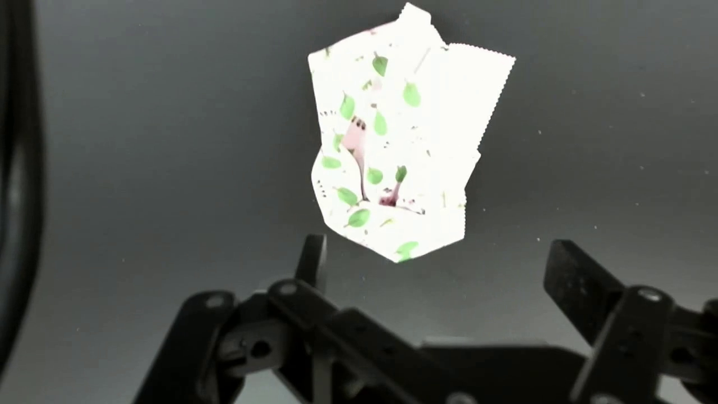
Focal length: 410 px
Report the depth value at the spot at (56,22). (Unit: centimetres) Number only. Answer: 26.8
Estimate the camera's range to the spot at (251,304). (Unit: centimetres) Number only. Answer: 11.6
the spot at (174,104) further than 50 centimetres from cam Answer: no
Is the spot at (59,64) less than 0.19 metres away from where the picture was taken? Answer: no
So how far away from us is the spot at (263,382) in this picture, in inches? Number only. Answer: 17.4
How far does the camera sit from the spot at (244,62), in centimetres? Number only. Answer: 27.8
